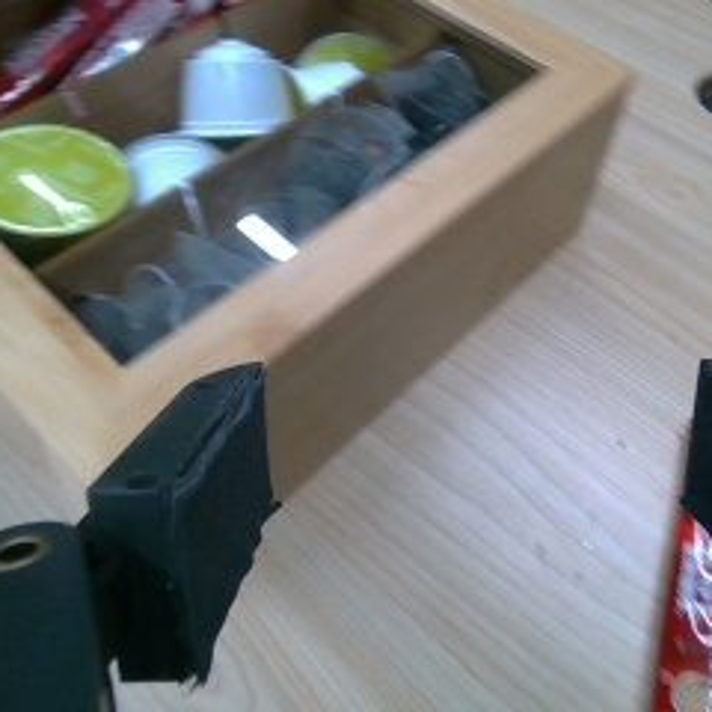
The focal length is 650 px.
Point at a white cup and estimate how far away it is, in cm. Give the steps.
Location: (232, 90)
Opposite edges: (182, 89), (289, 89)
Apparent size = 289 - 182 = 107 px
Physical size: about 4.2 cm
Depth = focal length * physical size / apparent size = 650 * 4.2 / 107 = 25.5 cm
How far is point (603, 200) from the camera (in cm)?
32.4
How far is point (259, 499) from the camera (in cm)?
9.1
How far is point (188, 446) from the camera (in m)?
0.073
